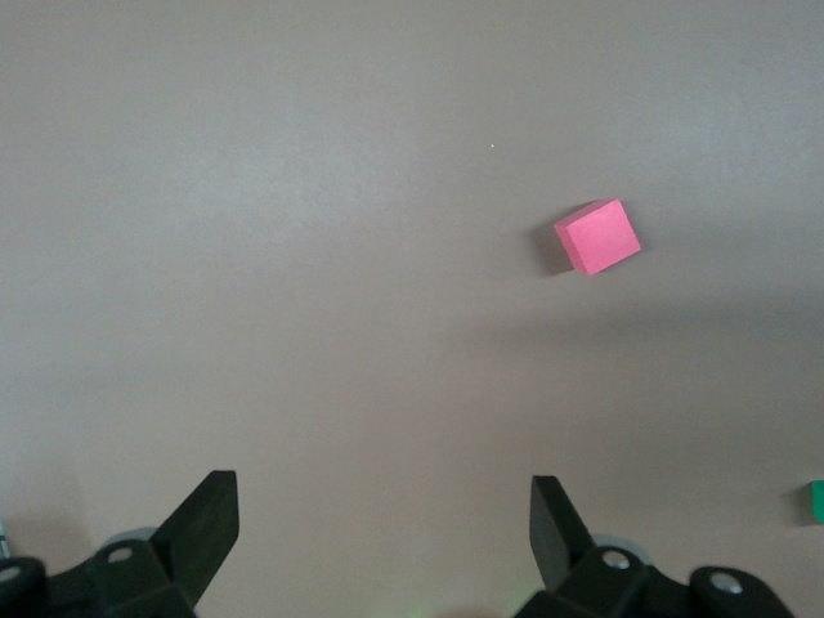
Question: Can you tell me the distance from the gripper's fingers to the pink cube? I need it in inches. Digits only.
Answer: 17

